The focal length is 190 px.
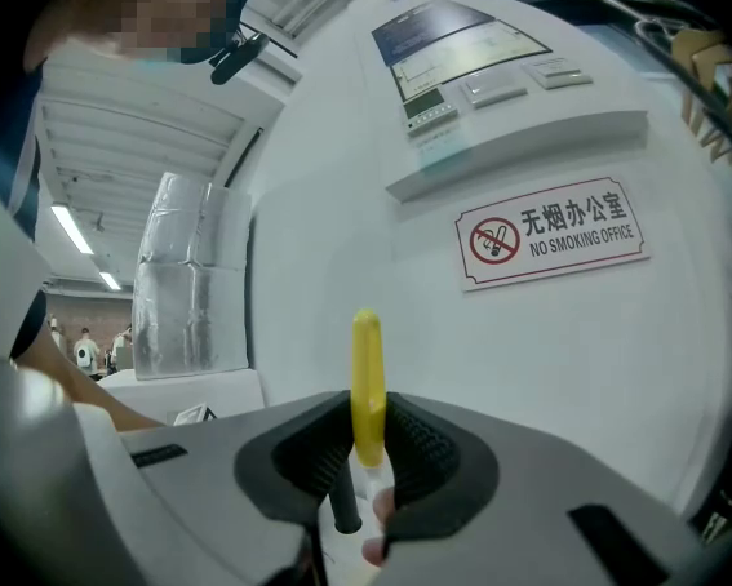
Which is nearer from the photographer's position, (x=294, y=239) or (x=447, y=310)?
(x=447, y=310)

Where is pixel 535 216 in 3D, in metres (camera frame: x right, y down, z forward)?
(0.213, -0.100, 0.190)

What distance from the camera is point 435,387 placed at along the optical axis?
9.76 inches

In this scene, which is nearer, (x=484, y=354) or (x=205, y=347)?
(x=484, y=354)

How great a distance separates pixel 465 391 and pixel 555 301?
0.160 m

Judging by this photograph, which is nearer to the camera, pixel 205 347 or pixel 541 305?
pixel 541 305

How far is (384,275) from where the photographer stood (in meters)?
0.324

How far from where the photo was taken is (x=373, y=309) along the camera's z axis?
329 mm

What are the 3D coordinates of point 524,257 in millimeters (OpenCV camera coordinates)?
(195, -45, 197)

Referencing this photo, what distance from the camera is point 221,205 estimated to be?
607 millimetres

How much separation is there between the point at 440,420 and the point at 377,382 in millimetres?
36

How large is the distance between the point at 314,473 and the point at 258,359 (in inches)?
24.55

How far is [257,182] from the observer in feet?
2.676

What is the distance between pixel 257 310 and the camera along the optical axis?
607 millimetres

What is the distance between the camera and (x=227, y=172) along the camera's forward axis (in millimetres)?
1301

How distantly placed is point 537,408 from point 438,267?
226 mm

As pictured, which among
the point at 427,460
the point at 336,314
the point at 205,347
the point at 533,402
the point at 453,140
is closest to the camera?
the point at 427,460

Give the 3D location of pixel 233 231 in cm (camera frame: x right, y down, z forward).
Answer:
(-49.4, -23.0, 63.5)

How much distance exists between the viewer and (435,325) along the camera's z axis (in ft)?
0.856

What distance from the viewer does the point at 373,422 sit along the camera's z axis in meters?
0.091

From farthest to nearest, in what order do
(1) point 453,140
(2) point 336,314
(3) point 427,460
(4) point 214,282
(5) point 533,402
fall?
(4) point 214,282, (2) point 336,314, (1) point 453,140, (5) point 533,402, (3) point 427,460

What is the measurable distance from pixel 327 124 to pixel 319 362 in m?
0.691

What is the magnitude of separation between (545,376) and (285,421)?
10.36 inches
